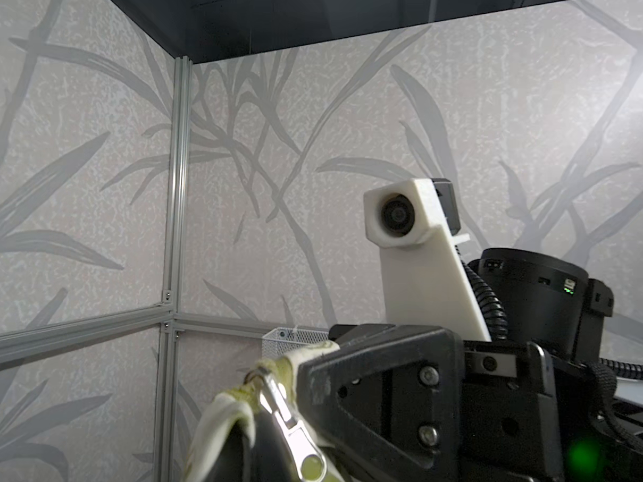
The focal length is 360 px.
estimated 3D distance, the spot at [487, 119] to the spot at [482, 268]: 53.6 cm.
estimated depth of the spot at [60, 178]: 50.4 cm.
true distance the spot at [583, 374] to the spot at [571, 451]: 4.0 cm.
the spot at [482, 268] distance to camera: 25.7 cm.
